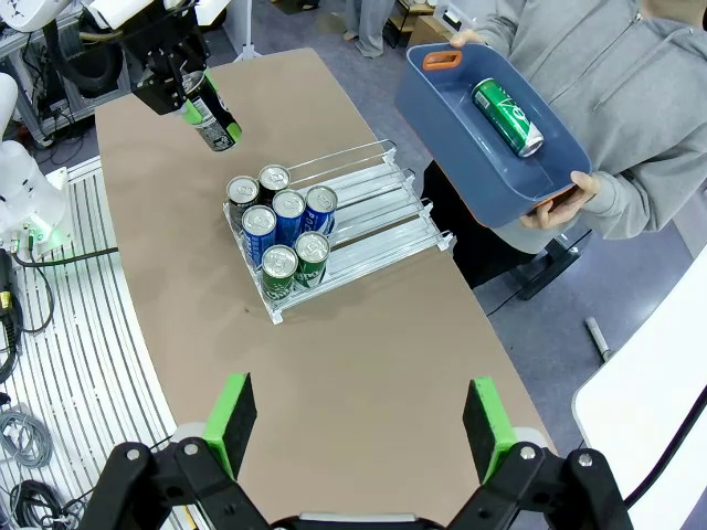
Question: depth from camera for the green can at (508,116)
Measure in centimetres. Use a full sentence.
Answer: The green can at (508,116) appears at a camera distance of 59.2 cm.

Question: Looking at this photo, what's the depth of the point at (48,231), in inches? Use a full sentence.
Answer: The point at (48,231) sits 29.2 in from the camera.

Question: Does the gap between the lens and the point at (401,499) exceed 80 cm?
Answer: No.

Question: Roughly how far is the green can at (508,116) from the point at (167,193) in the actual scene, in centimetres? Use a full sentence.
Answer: The green can at (508,116) and the point at (167,193) are 64.7 cm apart.

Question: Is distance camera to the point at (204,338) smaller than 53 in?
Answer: Yes.

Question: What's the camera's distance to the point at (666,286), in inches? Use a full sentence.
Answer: Along the camera's viewing axis, the point at (666,286) is 83.7 in out.

